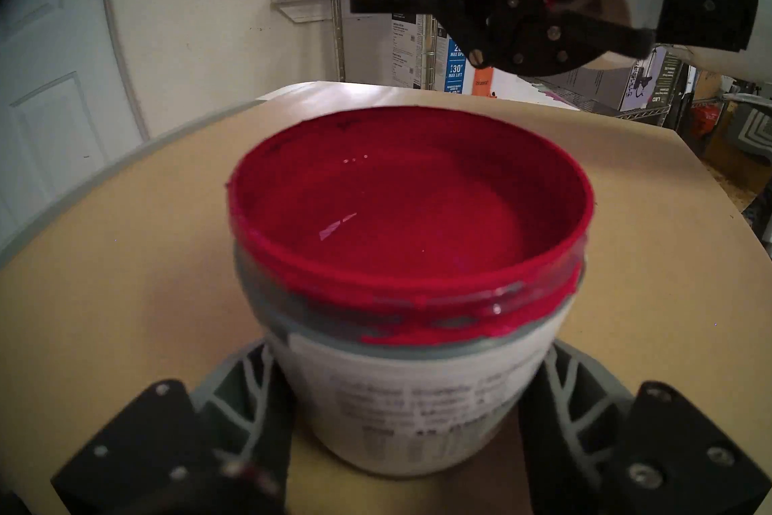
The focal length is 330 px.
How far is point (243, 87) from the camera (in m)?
0.81
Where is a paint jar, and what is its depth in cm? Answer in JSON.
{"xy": [416, 352], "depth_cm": 5.4}
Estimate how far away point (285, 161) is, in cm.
9.2
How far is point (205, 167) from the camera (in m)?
0.22
